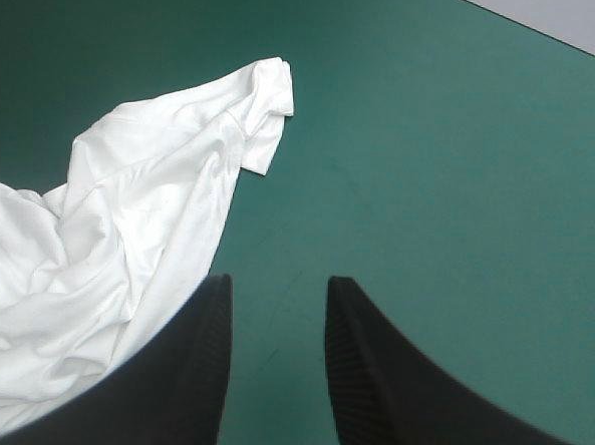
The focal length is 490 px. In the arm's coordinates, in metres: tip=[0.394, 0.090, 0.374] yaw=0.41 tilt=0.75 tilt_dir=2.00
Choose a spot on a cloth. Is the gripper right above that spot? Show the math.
Cloth: at (71, 274)
Spot straight below the gripper: (277, 363)
Error right in the image ≈ -0.155 m
Error up in the image ≈ 0.059 m
Image right, in the arm's axes = (cos(yaw), sin(yaw)) = (cos(0.41), sin(0.41)) = (0.917, 0.399)
Image up, in the arm's axes = (-sin(yaw), cos(yaw)) = (-0.399, 0.917)
Move = error right × image right + error up × image up = -0.155 × (0.917, 0.399) + 0.059 × (-0.399, 0.917) = (-0.166, -0.008) m
Goal = tip + move = (0.394, 0.090) + (-0.166, -0.008) = (0.228, 0.082) m
Length of the move = √((-0.166)² + (-0.008)²) = 0.166 m
Lined up (within 0.02 m)? 0.166 ≥ 0.02, so no
